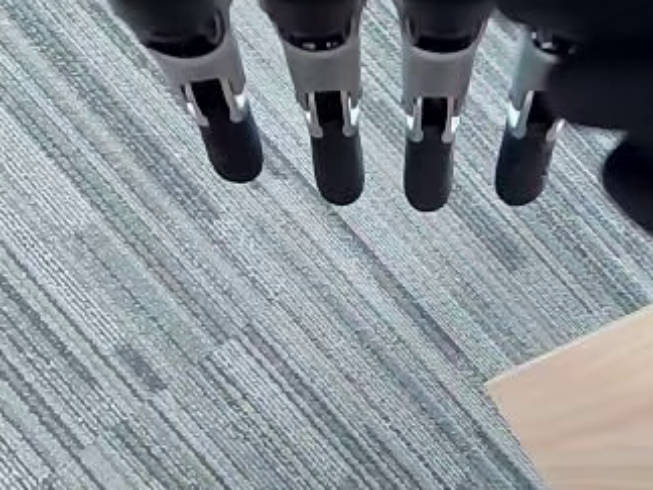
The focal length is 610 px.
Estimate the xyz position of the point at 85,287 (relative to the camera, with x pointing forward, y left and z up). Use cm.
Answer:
(52.3, 19.1, -3.6)

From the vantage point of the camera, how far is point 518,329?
22.13 inches

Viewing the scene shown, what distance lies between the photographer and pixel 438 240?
0.587 meters

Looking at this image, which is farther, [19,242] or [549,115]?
[19,242]

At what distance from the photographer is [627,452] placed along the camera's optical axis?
13.80 inches

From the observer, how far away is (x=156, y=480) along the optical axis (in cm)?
47.3

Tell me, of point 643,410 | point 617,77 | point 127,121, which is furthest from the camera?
point 127,121

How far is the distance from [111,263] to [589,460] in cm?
40.5

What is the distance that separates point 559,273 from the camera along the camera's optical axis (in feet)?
1.941

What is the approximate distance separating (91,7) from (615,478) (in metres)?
0.599

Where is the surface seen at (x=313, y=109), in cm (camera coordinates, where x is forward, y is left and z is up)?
(16.3, 0.3, 3.5)

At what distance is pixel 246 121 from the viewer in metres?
0.162

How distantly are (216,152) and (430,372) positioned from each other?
1.333 ft

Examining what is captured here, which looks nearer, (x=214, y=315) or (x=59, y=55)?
(x=214, y=315)

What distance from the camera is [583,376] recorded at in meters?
0.361

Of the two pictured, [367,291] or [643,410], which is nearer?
[643,410]

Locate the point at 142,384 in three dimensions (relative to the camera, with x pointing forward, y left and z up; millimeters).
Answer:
(499, 144, -111)

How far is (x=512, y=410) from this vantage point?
0.455m

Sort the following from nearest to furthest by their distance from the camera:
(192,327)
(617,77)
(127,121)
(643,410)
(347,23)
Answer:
1. (617,77)
2. (347,23)
3. (643,410)
4. (192,327)
5. (127,121)

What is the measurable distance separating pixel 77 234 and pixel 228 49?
439 mm

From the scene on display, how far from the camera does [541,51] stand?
0.376ft

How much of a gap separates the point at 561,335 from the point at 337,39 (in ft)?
1.661

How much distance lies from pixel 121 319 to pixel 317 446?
0.189 meters
